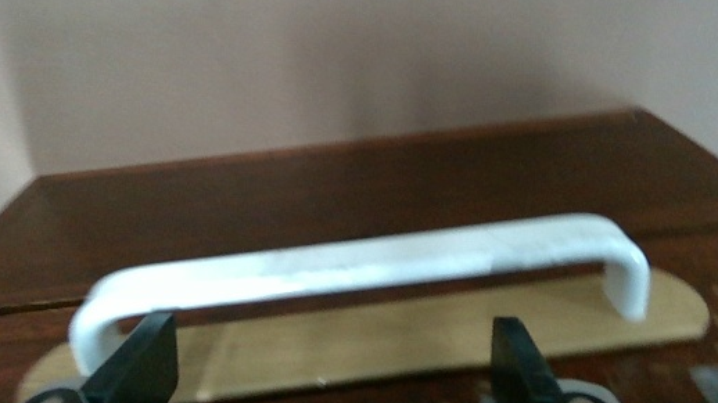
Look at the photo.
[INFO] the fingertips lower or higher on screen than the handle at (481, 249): lower
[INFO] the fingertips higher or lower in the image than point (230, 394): higher
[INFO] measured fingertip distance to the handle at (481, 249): 5.5 cm
